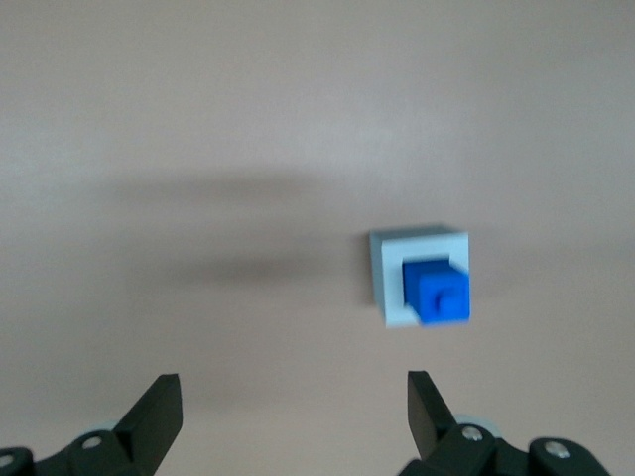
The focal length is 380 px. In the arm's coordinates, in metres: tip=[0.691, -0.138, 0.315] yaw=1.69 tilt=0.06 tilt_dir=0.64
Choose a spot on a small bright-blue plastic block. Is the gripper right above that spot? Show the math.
Small bright-blue plastic block: pixel (435, 287)
Going straight down, the gripper lands at: (307, 235)
Error right in the image ≈ 0.117 m
Error up in the image ≈ -0.028 m
Image right, in the arm's axes = (cos(yaw), sin(yaw)) = (cos(1.69), sin(1.69)) = (-0.119, 0.993)
Image up, in the arm's axes = (-sin(yaw), cos(yaw)) = (-0.993, -0.119)
Move = error right × image right + error up × image up = 0.117 × (-0.119, 0.993) + (-0.028) × (-0.993, -0.119) = (0.014, 0.120) m
New position = tip + move = (0.691, -0.138) + (0.014, 0.120) = (0.705, -0.018) m
Distance to move = √(0.014² + 0.120²) = 0.121 m
Lined up (within 0.02 m)? 0.121 ≥ 0.02, so no
